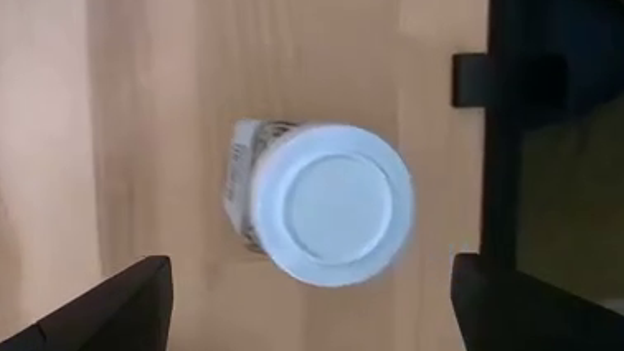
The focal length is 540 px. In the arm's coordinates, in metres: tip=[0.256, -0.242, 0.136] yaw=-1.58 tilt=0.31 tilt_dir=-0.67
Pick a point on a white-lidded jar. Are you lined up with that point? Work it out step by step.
White-lidded jar: pixel (319, 187)
Where the gripper would land: (270, 250)
Gap right in the picture ≈ 0.014 m
Gap up in the picture ≈ 0.016 m
Picture right, in the arm's axes = (cos(yaw), sin(yaw)) = (cos(-1.58), sin(-1.58)) = (-0.009, -1.000)
Picture up, in the arm's axes = (-sin(yaw), cos(yaw)) = (1.000, -0.009)
Move = gap right × picture right + gap up × picture up = 0.014 × (-0.009, -1.000) + 0.016 × (1.000, -0.009) = (0.016, -0.014) m
Target = tip + move = (0.256, -0.242) + (0.016, -0.014) = (0.272, -0.256) m
Length of the move = √(0.016² + (-0.014)²) = 0.021 m
Lined up (within 0.02 m)? 0.021 ≥ 0.02, so no
